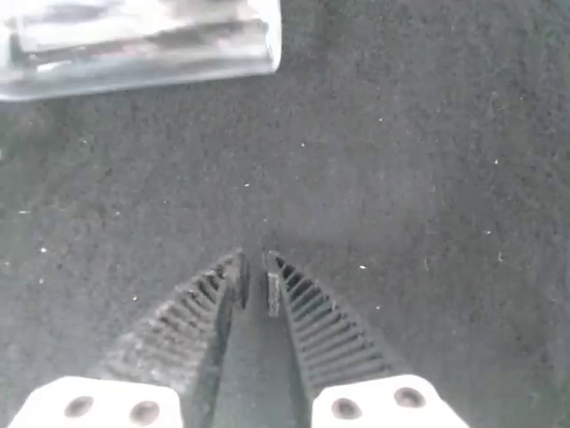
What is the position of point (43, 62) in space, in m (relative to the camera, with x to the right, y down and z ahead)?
(-0.080, -0.050, 0.138)

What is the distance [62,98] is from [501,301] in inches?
6.63

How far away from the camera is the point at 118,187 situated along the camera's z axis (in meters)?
0.139

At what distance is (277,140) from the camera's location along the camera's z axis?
0.142m

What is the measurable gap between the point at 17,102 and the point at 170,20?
0.195ft

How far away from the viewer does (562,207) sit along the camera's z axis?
146mm

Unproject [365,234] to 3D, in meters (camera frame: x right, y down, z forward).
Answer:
(0.030, 0.009, 0.142)

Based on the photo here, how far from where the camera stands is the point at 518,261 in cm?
14.4

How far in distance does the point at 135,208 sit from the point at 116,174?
0.044ft

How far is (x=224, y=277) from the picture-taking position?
0.377 ft

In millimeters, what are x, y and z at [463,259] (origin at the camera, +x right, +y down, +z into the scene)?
(65, 17, 143)

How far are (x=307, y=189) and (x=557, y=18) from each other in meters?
0.114

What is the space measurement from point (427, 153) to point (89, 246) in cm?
12.2

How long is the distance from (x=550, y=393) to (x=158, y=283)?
0.470ft

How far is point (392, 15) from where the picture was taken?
0.480 ft

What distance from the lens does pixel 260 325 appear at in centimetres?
13.8

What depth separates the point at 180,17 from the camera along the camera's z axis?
13.9 centimetres

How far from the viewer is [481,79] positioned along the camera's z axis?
147mm
